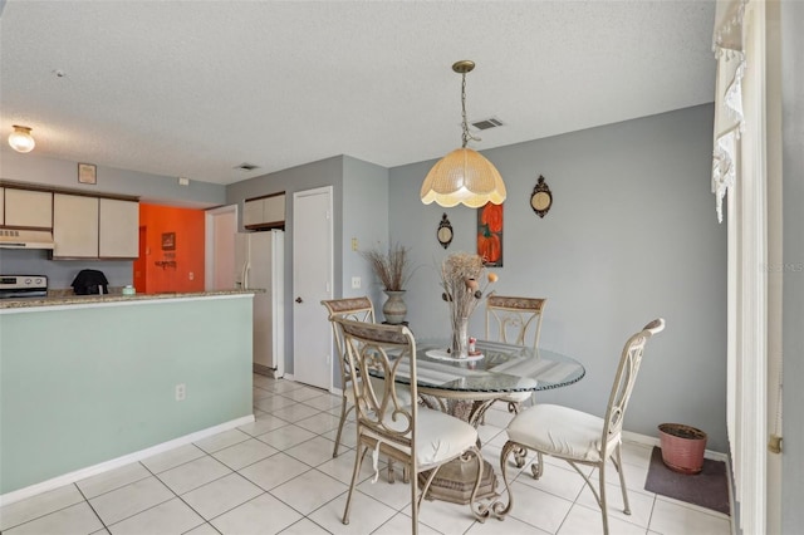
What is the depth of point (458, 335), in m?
2.338
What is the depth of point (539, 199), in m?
3.407
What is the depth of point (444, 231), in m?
4.035
